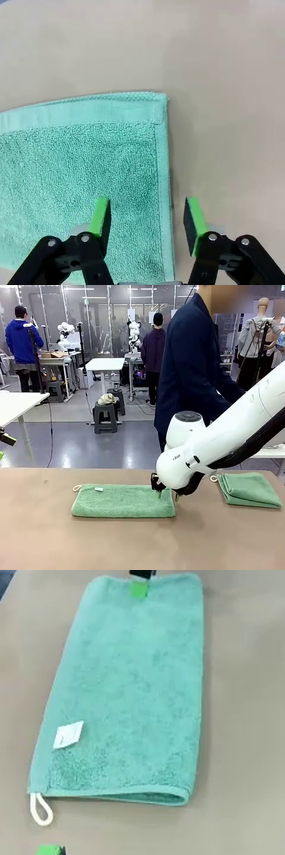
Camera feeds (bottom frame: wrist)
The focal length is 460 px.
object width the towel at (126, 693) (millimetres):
175
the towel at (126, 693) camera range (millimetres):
516
